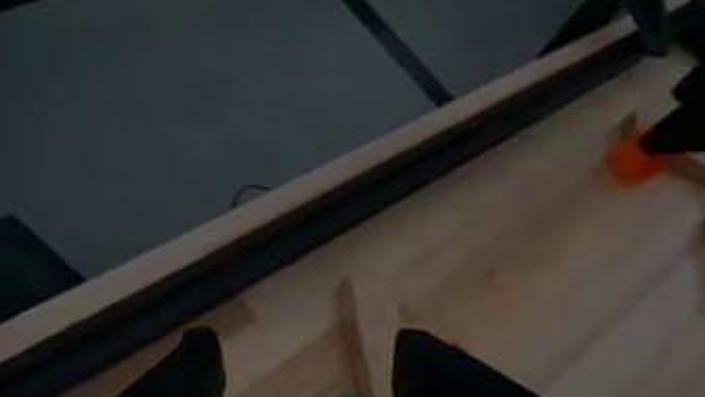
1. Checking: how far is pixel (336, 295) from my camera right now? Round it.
About 1 foot
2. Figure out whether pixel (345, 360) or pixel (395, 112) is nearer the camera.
Pixel (345, 360)
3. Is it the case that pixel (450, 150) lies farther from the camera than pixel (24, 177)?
Nope
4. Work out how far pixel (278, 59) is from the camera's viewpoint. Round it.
About 5 feet
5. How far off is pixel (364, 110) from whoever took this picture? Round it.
About 6 feet
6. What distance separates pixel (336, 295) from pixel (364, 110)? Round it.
About 4 feet
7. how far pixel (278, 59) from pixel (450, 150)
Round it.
About 4 feet
